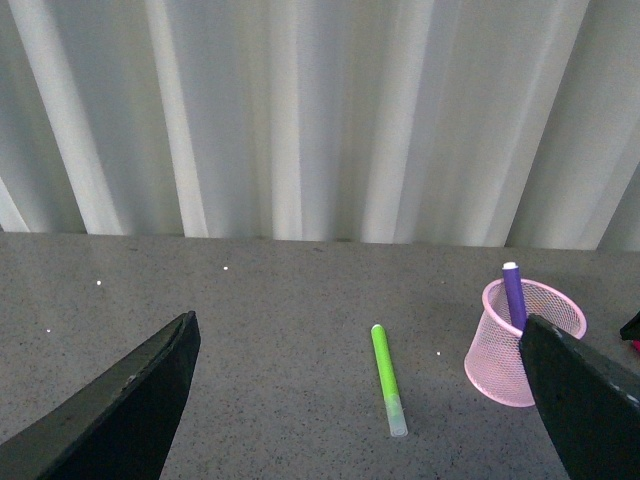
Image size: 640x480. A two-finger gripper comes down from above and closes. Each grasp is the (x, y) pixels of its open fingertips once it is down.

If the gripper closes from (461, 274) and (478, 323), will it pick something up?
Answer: No

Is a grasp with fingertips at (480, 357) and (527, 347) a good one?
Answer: Yes

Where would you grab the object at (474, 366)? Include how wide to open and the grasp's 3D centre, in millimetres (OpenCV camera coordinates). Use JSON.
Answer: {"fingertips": [[466, 307], [537, 300]], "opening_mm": 78, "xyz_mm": [178, 56, 388]}

